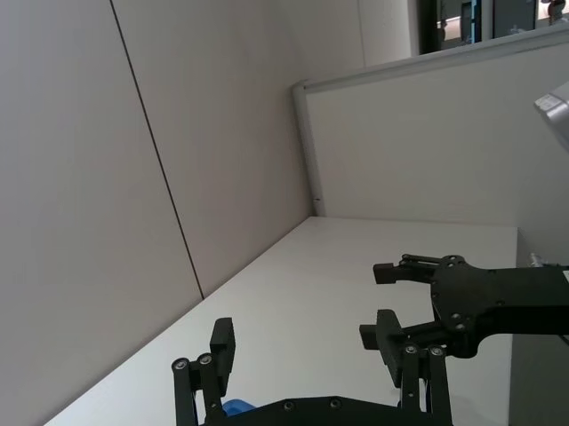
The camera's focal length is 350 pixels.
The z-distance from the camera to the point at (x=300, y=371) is 45.8 cm.
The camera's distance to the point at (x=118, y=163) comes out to 52.8 cm.
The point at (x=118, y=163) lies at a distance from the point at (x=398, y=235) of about 57.4 cm.
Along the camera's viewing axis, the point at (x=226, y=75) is 70.7 cm out.
